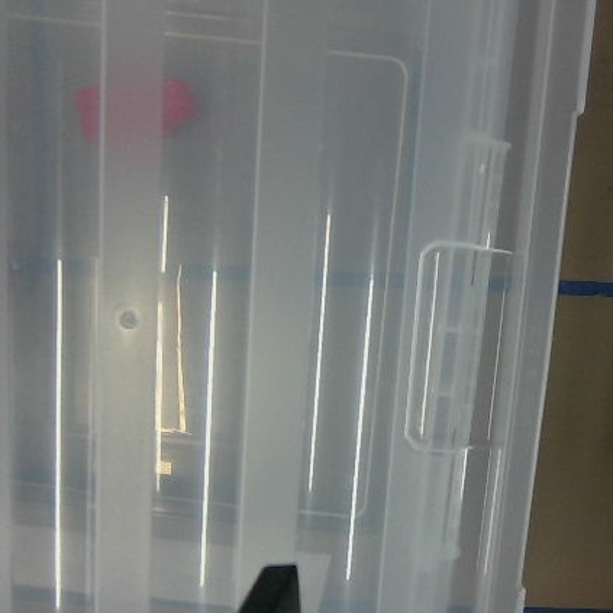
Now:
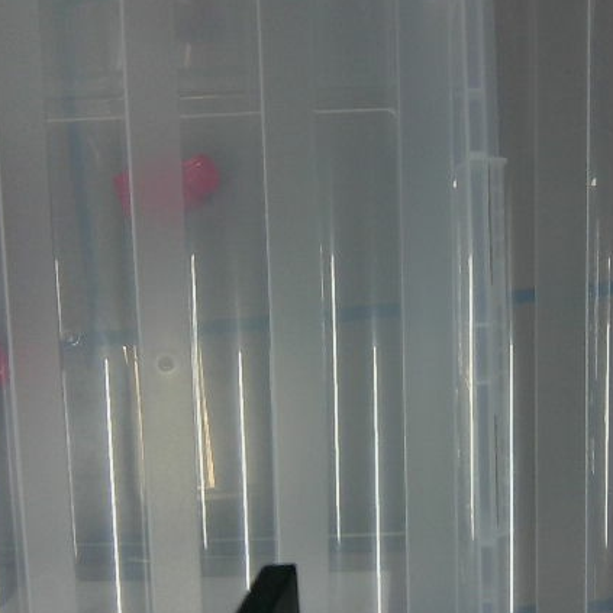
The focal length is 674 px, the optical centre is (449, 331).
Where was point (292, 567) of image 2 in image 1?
on the gripper
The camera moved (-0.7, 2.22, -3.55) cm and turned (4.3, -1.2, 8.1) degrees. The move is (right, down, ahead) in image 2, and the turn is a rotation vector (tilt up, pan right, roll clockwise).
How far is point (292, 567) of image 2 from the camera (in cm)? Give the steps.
Same point in image 1: it moves with the camera, so can't triangulate
Estimated depth ~ 14.3 cm
